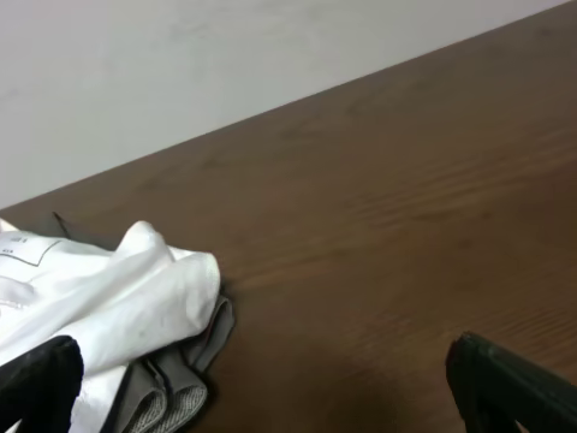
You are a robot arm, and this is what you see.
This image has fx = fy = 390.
Input: Where in the image can you see a pale wall? (Use 'none' if it's out of view.)
Output: <119, 72>
Input: Which is nearer to us in this shot, the point at <372, 82> or the point at <364, 409>?
Output: It's the point at <364, 409>.
